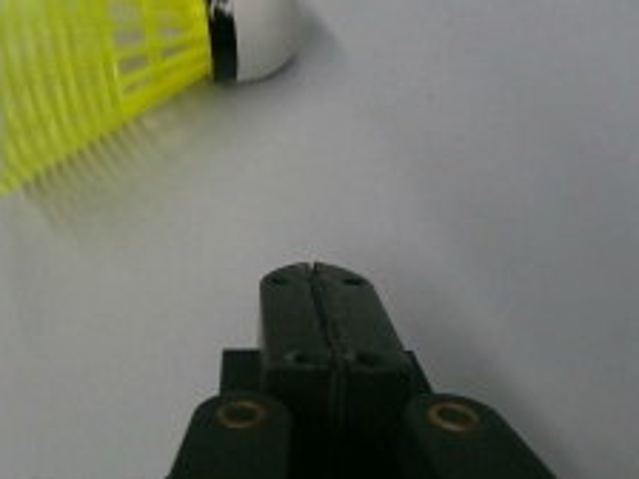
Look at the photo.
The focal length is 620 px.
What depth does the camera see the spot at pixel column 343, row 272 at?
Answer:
Maybe 4.0 inches.
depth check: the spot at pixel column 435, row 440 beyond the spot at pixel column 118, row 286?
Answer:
No.
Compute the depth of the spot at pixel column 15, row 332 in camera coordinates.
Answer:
Approximately 5.6 inches.
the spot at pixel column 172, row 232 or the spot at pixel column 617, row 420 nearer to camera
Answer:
The spot at pixel column 617, row 420 sits closer.
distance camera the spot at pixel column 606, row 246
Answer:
That's 5.2 inches.
